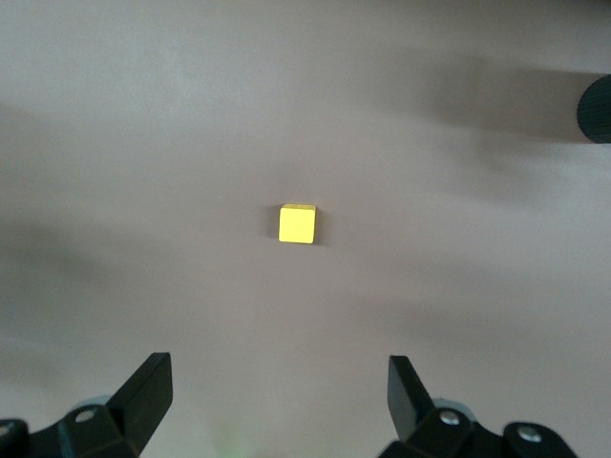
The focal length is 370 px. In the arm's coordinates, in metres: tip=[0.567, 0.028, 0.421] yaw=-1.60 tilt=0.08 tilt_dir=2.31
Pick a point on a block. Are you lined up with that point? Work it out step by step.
Block: at (296, 223)
Going straight down, the gripper lands at: (313, 226)
Error right in the picture ≈ -0.024 m
Error up in the picture ≈ 0.004 m
Picture right, in the arm's axes = (cos(yaw), sin(yaw)) = (cos(-1.60), sin(-1.60)) = (-0.029, -1.000)
Picture up, in the arm's axes = (-sin(yaw), cos(yaw)) = (1.000, -0.029)
Move = error right × picture right + error up × picture up = -0.024 × (-0.029, -1.000) + 0.004 × (1.000, -0.029) = (0.005, 0.024) m
Target = tip + move = (0.567, 0.028) + (0.005, 0.024) = (0.572, 0.052) m
Distance to move = √(0.005² + 0.024²) = 0.025 m
Lined up (within 0.02 m)? 0.025 ≥ 0.02, so no
